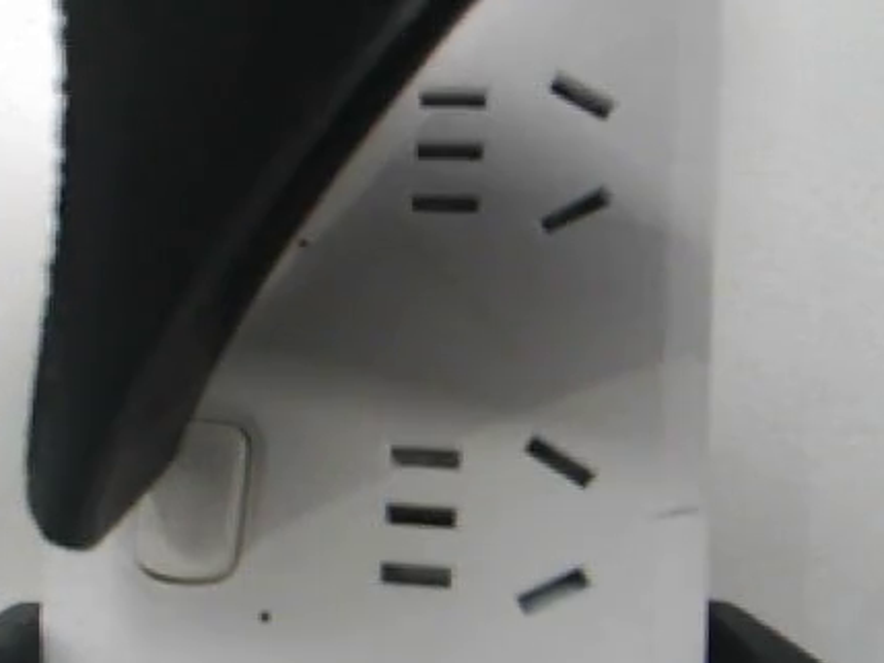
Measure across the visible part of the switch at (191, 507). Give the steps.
Real span ≈ 1.7 cm
Endpoints: (185, 581), (199, 423)
Span in pixels = √((199 - 185)² + (581 - 423)²) = 159 px
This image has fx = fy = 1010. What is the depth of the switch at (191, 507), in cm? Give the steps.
Distance from the camera = focal length × real span / span in pixels = 1010 × 1.7 / 159 = 10.8 cm
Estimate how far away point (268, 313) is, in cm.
11.3
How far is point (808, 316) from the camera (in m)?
0.14
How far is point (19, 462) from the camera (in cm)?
14.5
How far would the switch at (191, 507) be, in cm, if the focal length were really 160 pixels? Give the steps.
Distance from the camera = focal length × real span / span in pixels = 160 × 1.7 / 159 = 1.7 cm
